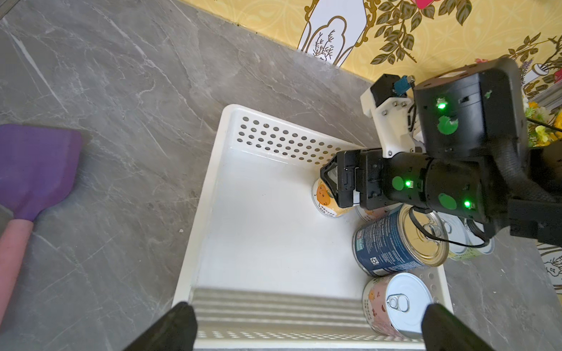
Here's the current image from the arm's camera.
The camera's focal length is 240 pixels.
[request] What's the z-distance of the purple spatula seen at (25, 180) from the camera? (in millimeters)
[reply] Looks like 289mm.
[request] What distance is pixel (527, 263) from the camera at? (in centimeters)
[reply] Estimated at 51.8cm.
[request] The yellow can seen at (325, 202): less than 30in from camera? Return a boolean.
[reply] true
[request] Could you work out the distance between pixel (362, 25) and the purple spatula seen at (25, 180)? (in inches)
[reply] approx 24.3in
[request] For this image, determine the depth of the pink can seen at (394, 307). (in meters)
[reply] Roughly 0.296m.
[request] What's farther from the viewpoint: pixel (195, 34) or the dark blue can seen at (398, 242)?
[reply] Pixel (195, 34) lies farther out.
